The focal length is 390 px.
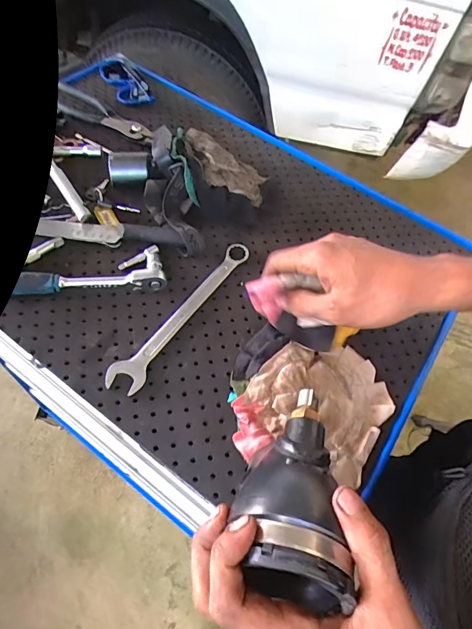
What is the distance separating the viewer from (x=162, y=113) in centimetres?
61.3

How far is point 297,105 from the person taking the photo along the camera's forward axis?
4.085 feet

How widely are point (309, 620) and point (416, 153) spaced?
144.3 centimetres

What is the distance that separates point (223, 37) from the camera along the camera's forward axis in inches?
45.96

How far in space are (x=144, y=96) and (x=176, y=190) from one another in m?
0.241

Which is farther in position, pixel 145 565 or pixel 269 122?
pixel 269 122

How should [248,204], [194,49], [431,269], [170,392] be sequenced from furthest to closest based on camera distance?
[194,49], [248,204], [170,392], [431,269]

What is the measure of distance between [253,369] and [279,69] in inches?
62.87

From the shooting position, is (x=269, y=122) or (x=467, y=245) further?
(x=269, y=122)

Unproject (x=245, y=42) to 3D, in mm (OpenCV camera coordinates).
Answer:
(28, -786, 1132)

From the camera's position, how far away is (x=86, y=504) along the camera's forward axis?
3.876 feet

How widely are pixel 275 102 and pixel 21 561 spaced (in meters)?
1.562

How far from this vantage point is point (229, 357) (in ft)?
1.354

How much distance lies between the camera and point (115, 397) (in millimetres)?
378

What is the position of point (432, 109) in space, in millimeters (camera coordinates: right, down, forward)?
(628, -656, 1253)

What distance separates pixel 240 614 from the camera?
20.6cm

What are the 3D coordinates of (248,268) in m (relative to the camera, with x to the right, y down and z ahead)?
(0.016, -0.056, 0.479)

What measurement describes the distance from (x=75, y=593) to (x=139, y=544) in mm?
192

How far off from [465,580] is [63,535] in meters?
1.159

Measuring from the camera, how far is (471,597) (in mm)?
291

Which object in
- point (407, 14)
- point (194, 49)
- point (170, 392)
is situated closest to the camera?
point (170, 392)

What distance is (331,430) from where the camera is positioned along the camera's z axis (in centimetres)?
36.8

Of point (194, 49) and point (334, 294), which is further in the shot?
point (194, 49)
